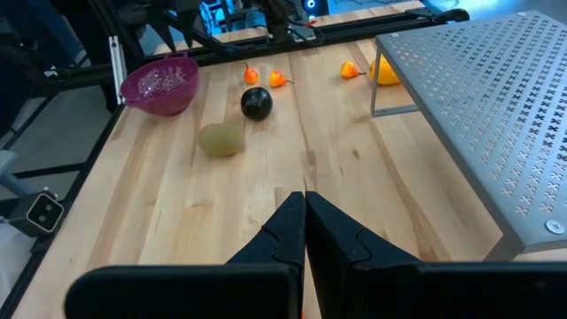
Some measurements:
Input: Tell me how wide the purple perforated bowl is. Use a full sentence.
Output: The physical width of the purple perforated bowl comes out to 14.1 cm.
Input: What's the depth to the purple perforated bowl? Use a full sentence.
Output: Seen from the camera, the purple perforated bowl lies at a depth of 59.4 cm.
